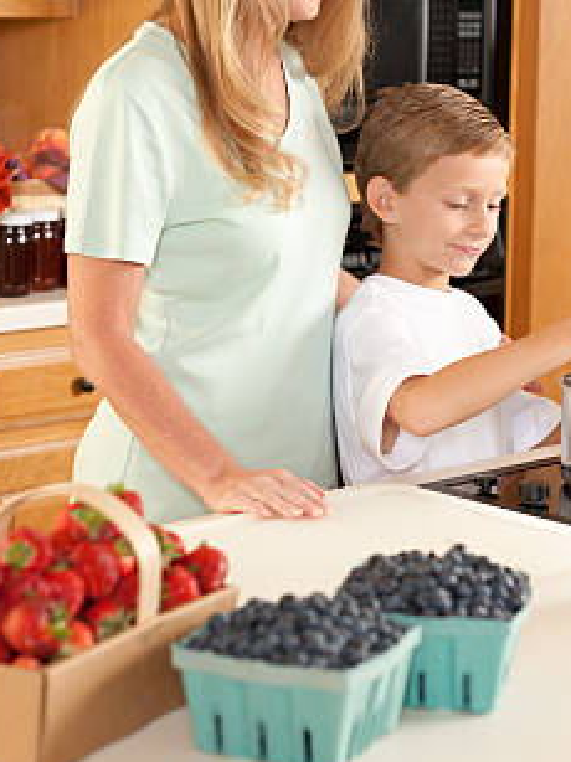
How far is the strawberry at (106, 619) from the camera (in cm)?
120.1
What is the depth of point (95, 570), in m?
1.205
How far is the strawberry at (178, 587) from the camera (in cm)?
126.0
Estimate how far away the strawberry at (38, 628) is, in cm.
114.5
